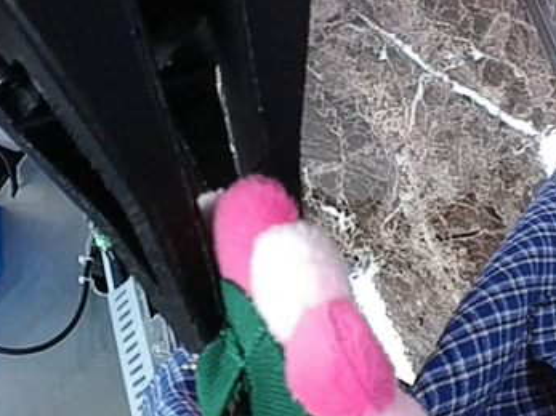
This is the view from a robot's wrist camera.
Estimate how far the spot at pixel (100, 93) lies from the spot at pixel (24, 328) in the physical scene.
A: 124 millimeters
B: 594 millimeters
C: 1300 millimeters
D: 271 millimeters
B
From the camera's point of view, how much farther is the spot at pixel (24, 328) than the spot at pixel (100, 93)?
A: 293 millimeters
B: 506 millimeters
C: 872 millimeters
B
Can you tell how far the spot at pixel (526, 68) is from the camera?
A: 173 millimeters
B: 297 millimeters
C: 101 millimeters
B
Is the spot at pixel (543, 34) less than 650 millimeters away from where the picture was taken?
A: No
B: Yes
B
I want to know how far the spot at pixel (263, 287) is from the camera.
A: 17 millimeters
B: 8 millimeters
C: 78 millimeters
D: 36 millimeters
C
